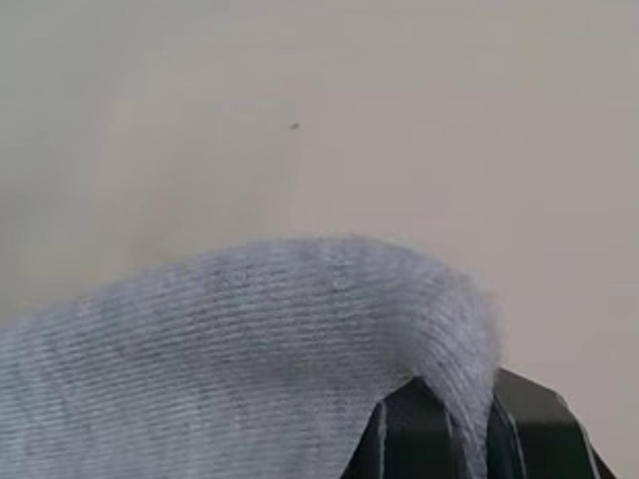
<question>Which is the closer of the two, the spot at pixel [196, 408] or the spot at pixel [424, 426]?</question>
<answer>spot at pixel [424, 426]</answer>
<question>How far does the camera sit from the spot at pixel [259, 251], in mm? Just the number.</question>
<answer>103</answer>
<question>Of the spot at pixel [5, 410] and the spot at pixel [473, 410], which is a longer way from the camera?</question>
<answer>spot at pixel [5, 410]</answer>
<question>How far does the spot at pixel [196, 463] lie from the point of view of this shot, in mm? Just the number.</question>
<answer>105</answer>
